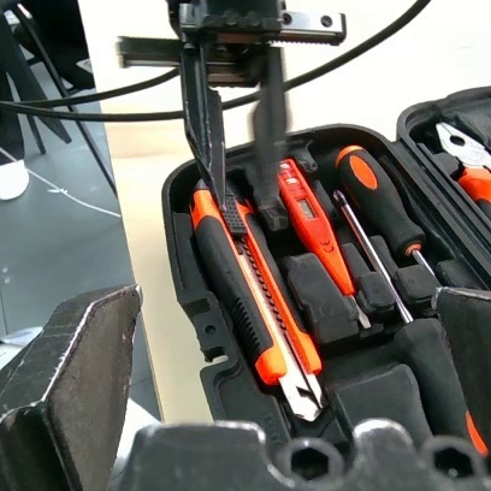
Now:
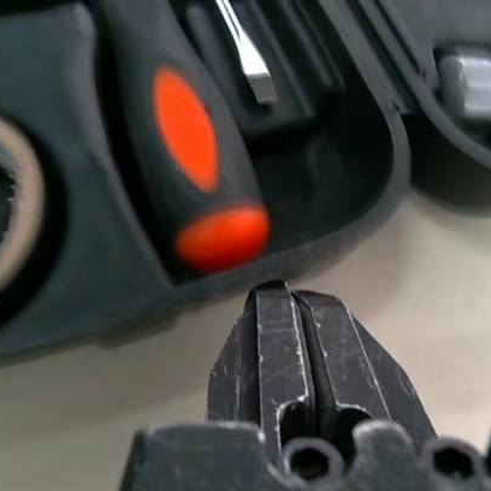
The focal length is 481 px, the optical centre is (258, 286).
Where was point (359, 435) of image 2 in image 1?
on the gripper
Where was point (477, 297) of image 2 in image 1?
out of view
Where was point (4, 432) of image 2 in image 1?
out of view
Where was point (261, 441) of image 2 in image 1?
on the gripper
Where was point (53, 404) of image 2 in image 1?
out of view
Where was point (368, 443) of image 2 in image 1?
on the gripper
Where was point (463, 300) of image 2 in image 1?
out of view
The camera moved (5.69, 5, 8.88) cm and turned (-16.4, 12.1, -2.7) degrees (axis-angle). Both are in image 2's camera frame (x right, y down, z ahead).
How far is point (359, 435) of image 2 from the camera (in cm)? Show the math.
In image 1: it moves with the camera, so can't triangulate
Estimated depth ~ 5.3 cm
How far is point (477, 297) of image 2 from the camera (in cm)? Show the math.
In image 1: out of view, so can't triangulate
Estimated depth ~ 12.7 cm
